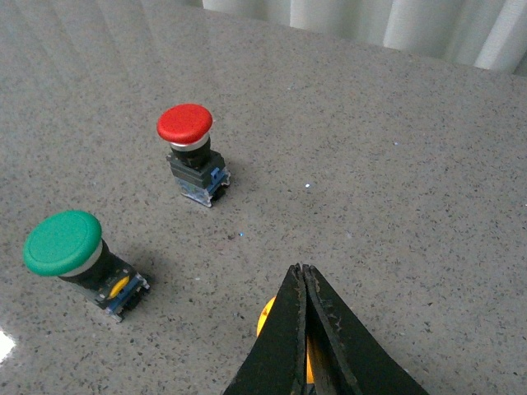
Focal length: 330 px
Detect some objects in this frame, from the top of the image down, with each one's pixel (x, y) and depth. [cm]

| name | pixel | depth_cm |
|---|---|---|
| red push button | [184, 123] | 22.0 |
| green push button | [64, 241] | 16.7 |
| yellow push button | [119, 285] | 19.3 |

